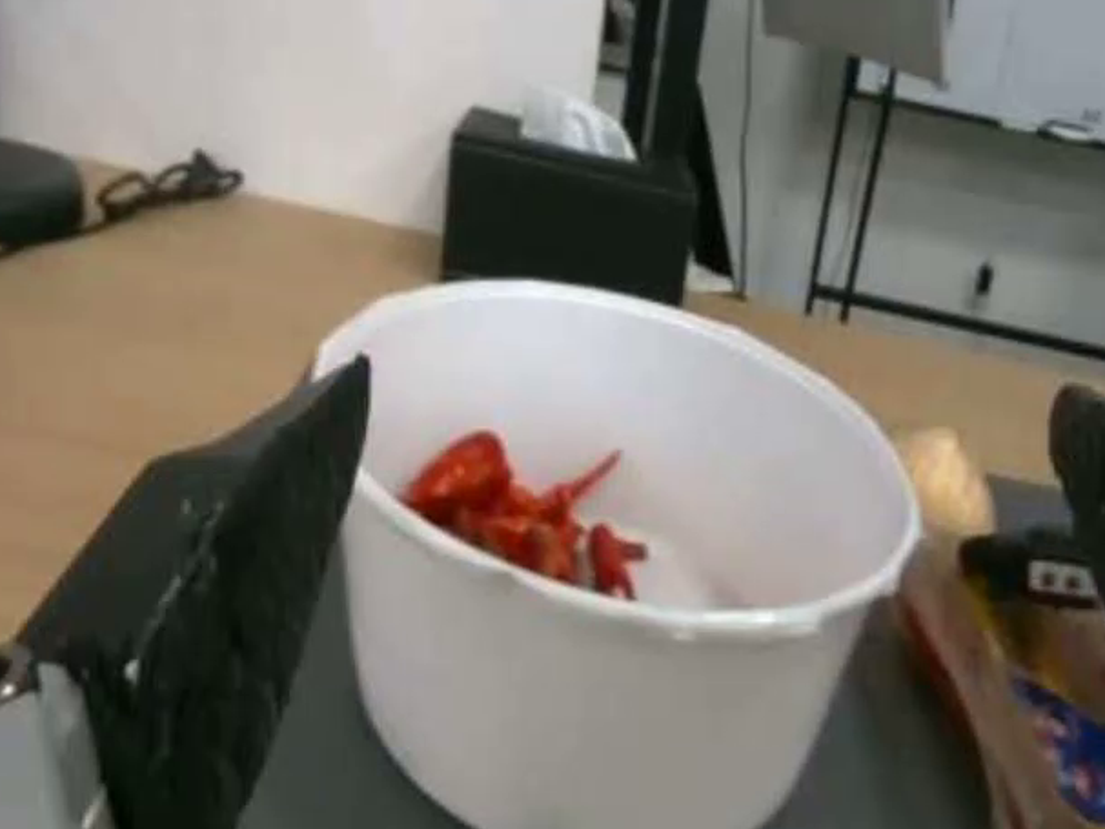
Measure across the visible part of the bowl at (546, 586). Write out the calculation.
Actual size ≈ 21.5 cm
Edges: (436, 801), (687, 313)
Size in pixels = sqrt((687 - 436)^2 + (801 - 313)^2) = 549 px
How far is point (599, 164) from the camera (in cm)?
69.3
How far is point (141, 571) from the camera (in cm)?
8.3
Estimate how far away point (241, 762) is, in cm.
9.3
